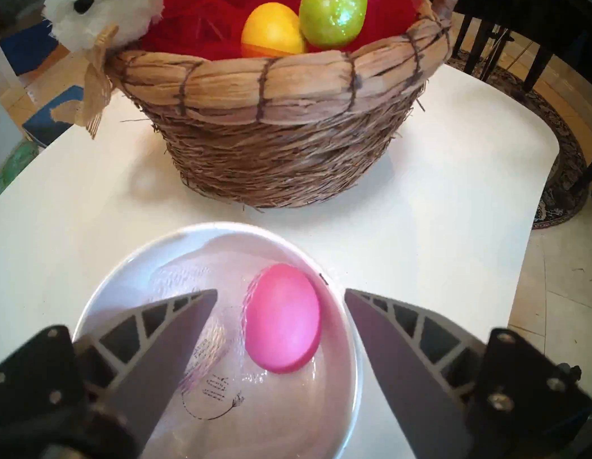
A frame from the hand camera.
> How far does the camera sit from the small white bunny at pixel (104, 4)? (in meters) A rough figure will do. Tell me briefly.
0.10m, roughly.
> Tell me the distance from the camera to the green sparkly egg at pixel (333, 4). (in meters) A rough figure will do. Tell me briefly.
0.12m or so.
> The yellow egg at pixel (270, 32) from the green sparkly egg at pixel (333, 4), distance? (in meters) A rough figure will do. Answer in a sentence.
The distance is about 0.04m.
> Give me the range from the camera to the yellow egg at pixel (270, 32). (in meters) A rough figure will do. Tell me briefly.
Maybe 0.13m.
> Distance from the basket at pixel (282, 142) to the point at (494, 29)? (in meters) A rough figure will do. Tell me briefly.
Around 1.77m, point to point.
> Quick one: depth of the basket at pixel (282, 142)? (in meters) A rough figure will do. Tell me briefly.
0.14m from the camera.
> Is the white bowl at pixel (349, 380) less than 0.05m away from where the picture was taken?
no
